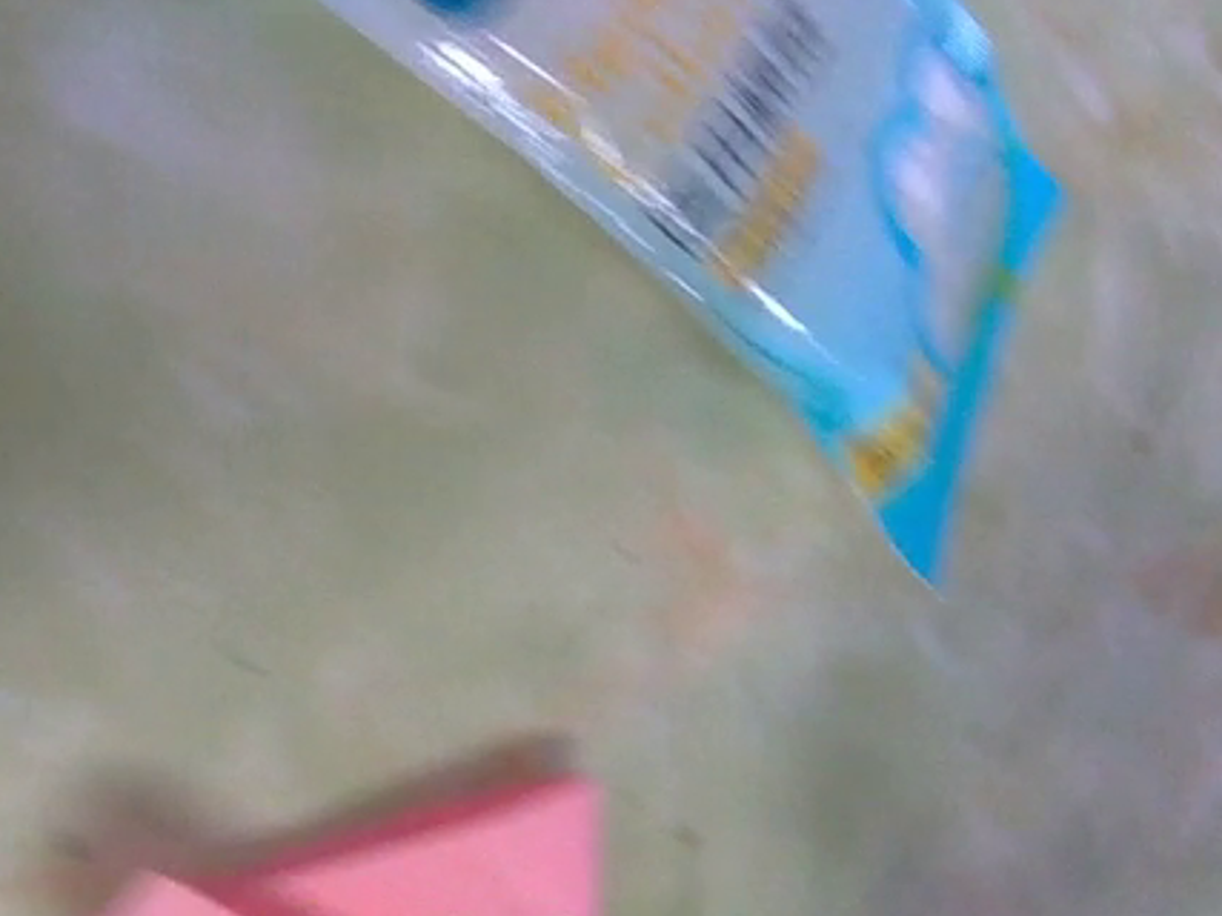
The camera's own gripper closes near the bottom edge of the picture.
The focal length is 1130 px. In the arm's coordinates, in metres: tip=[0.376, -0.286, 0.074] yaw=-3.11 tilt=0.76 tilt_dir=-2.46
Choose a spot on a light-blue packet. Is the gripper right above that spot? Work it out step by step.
Light-blue packet: pixel (719, 52)
Going straight down, the gripper lands at: (220, 751)
Gap right in the picture ≈ 0.065 m
Gap up in the picture ≈ 0.095 m
Picture right, in the arm's axes = (cos(yaw), sin(yaw)) = (cos(-3.11), sin(-3.11)) = (-1.000, -0.032)
Picture up, in the arm's axes = (-sin(yaw), cos(yaw)) = (0.032, -1.000)
Move = gap right × picture right + gap up × picture up = 0.065 × (-1.000, -0.032) + 0.095 × (0.032, -1.000) = (-0.062, -0.097) m
Target = tip + move = (0.376, -0.286) + (-0.062, -0.097) = (0.314, -0.383) m
Length of the move = √((-0.062)² + (-0.097)²) = 0.115 m
Lined up (within 0.02 m)? 0.115 ≥ 0.02, so no
